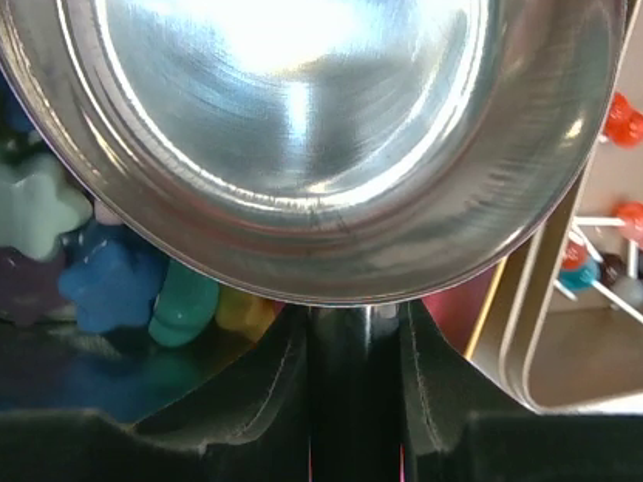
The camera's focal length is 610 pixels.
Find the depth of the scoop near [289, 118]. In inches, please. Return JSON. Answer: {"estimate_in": 5.3}
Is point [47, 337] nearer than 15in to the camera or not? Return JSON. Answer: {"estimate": true}
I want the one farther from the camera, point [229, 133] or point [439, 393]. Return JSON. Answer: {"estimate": "point [229, 133]"}
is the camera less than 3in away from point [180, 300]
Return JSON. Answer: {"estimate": false}
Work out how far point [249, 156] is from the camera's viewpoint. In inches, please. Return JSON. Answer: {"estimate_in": 5.2}
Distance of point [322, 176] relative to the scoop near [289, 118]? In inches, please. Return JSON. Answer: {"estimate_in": 0.6}
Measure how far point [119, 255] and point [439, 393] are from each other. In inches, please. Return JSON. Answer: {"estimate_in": 3.5}
